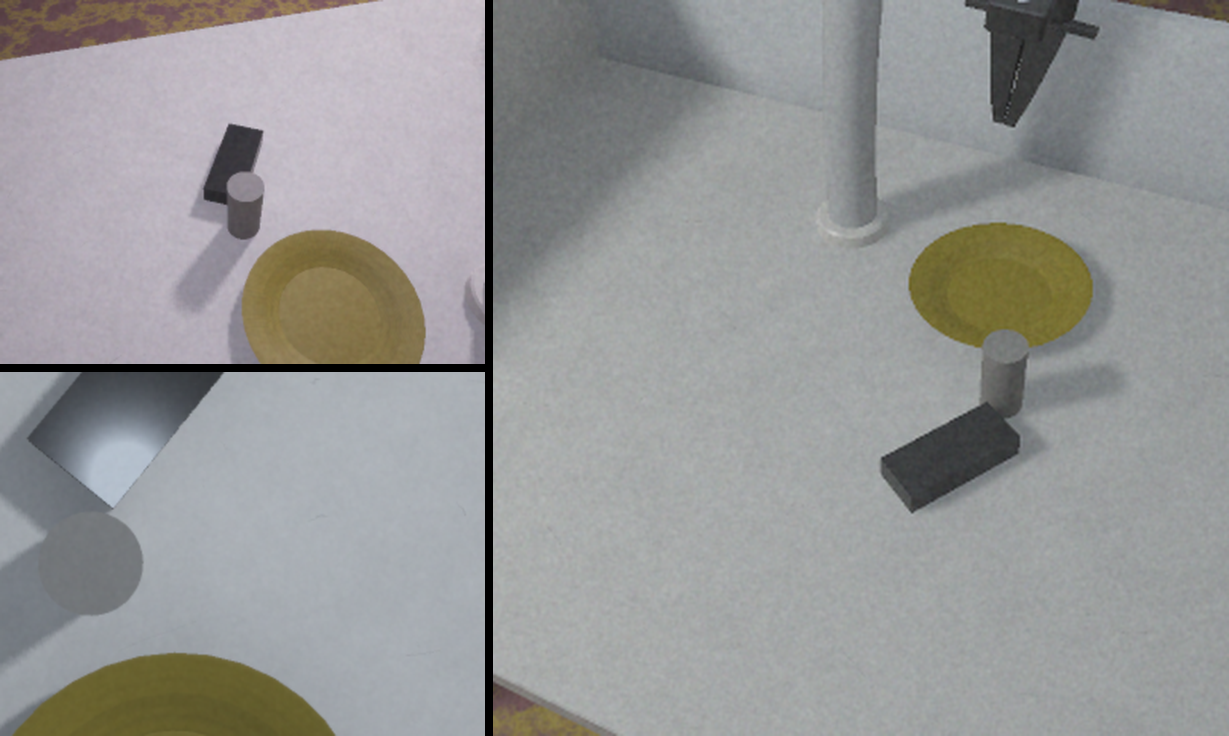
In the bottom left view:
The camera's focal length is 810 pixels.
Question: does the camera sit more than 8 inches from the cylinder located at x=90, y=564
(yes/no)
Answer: Yes

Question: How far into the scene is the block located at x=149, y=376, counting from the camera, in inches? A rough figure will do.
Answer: 16 inches from the camera.

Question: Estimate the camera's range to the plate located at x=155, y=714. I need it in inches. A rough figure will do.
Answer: The camera is 17 inches from the plate located at x=155, y=714.

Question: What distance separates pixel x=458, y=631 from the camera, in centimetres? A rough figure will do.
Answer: It's 47 centimetres away.

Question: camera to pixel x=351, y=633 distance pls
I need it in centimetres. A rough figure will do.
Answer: Maybe 46 centimetres.

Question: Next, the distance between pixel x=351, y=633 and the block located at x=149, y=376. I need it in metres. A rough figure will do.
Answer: approx 0.18 metres

